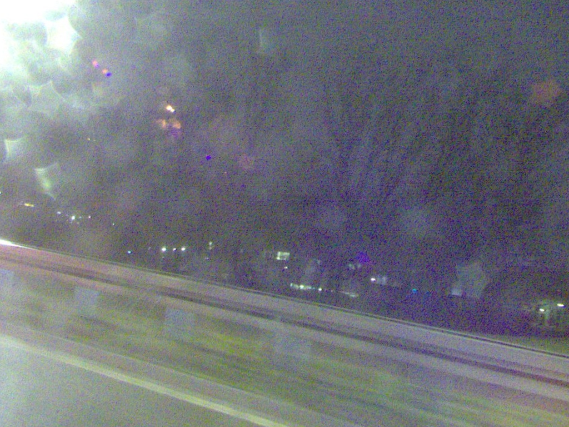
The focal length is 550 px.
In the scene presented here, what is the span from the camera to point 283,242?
138 ft

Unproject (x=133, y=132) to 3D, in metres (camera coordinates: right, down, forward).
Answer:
(-12.41, -6.38, 44.74)

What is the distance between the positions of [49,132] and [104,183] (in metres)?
15.4

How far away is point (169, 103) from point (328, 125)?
73.9 feet

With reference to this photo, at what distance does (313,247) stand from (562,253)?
26984mm

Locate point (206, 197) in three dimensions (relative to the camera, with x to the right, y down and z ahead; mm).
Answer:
(-7045, -1377, 49564)

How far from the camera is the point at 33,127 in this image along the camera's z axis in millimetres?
46460

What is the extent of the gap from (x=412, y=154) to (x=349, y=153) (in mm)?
9270

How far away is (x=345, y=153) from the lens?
68.3 m

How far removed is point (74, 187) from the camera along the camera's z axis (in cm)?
5404

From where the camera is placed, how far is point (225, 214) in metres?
50.3

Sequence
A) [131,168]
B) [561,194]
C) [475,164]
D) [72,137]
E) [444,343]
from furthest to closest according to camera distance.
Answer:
[561,194]
[72,137]
[475,164]
[131,168]
[444,343]

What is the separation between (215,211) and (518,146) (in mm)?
42037

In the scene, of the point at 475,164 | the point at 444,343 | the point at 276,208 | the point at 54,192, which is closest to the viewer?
the point at 444,343

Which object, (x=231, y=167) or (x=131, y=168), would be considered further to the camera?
(x=231, y=167)

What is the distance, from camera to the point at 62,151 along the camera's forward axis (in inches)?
2261

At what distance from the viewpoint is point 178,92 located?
6373 centimetres

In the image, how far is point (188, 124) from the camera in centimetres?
6201

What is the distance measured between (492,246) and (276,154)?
61.2 ft

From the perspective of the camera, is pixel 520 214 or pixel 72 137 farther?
pixel 72 137

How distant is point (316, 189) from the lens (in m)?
45.3

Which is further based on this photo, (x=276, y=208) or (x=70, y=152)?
(x=70, y=152)

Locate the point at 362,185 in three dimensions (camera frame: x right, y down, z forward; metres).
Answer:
(9.36, -3.21, 66.14)
